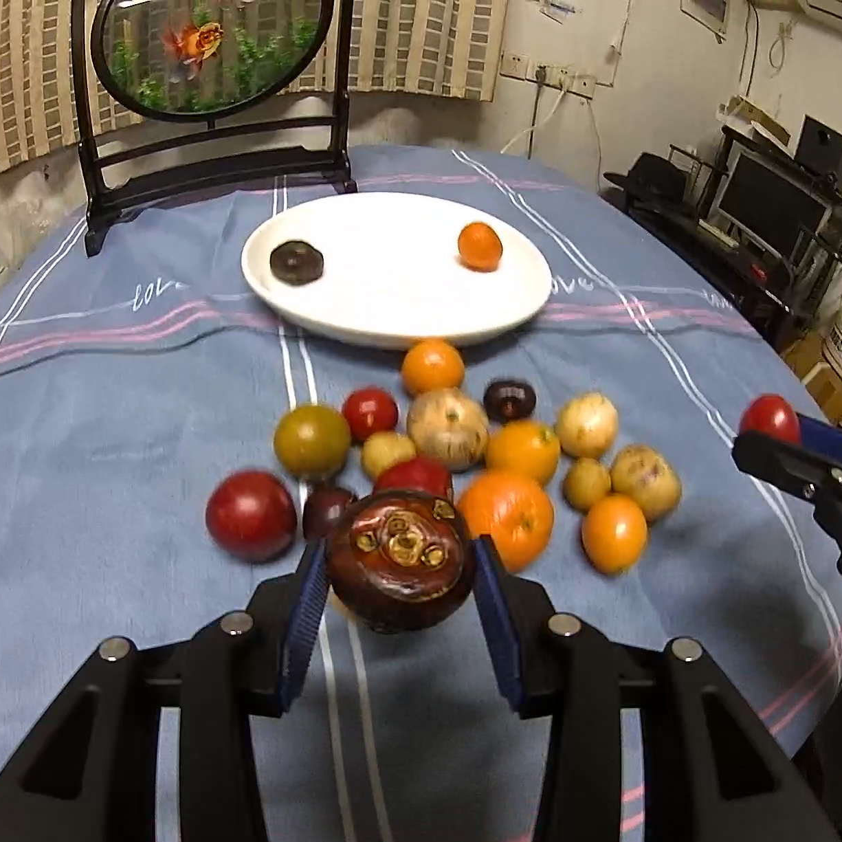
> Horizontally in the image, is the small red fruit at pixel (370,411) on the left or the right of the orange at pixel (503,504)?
left
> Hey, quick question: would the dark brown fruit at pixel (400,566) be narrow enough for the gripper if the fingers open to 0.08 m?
yes
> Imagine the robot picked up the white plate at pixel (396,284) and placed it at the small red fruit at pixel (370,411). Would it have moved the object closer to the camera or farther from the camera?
closer
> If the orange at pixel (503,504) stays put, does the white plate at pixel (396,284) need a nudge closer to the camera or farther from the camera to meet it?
closer
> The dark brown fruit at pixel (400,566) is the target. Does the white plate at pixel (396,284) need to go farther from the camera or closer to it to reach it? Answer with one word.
closer
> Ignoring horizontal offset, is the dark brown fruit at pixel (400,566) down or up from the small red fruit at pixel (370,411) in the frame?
down
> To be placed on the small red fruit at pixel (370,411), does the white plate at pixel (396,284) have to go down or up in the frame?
down
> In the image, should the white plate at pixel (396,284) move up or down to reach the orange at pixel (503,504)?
down
